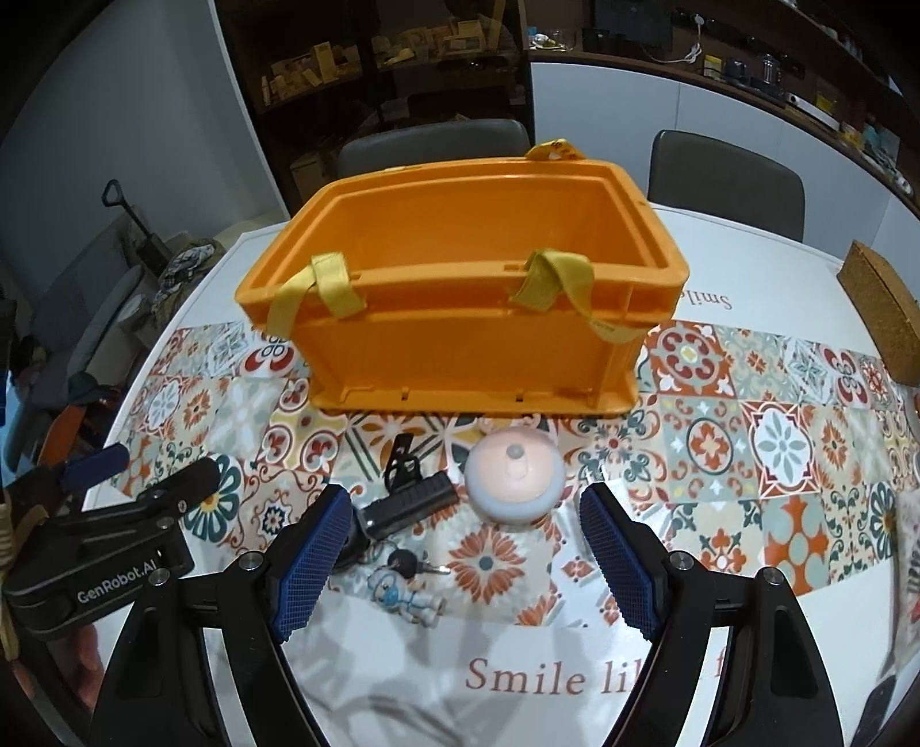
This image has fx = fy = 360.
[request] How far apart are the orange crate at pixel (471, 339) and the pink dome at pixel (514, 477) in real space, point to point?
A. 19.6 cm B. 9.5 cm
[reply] B.
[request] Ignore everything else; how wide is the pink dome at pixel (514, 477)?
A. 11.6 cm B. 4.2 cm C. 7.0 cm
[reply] C.
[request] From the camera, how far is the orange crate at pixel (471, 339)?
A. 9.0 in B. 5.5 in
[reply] A.
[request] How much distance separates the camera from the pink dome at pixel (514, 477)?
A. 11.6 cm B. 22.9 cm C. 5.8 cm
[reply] B.
